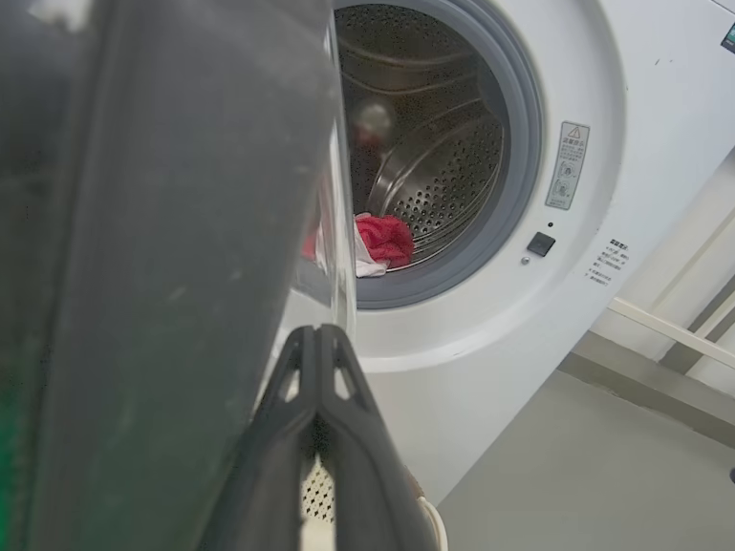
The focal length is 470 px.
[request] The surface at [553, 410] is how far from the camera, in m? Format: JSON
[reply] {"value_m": 1.161}
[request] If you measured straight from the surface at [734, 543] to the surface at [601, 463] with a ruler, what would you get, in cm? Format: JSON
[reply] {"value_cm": 29.3}
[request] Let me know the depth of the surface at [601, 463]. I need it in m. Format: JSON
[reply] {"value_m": 1.056}
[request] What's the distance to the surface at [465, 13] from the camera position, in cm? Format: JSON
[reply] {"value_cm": 39.8}
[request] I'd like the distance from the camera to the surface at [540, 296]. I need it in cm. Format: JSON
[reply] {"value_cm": 51.6}
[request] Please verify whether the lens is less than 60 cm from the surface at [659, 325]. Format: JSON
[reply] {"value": false}
